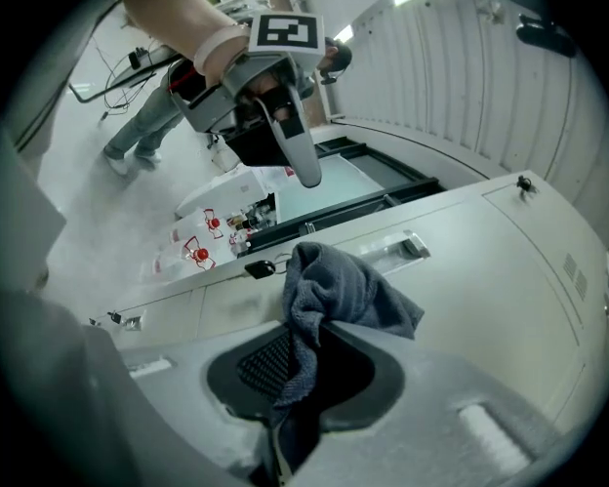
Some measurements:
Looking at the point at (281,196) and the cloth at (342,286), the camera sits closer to the cloth at (342,286).
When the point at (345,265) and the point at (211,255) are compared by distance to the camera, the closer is the point at (345,265).
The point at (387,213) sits 0.2 m from the camera.
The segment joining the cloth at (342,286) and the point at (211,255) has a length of 1.1 m.
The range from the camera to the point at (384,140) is 1.9 m.
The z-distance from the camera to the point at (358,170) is 1.9 m.
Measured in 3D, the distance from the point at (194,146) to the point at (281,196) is 1.5 m.
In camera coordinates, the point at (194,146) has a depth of 1.6 m.
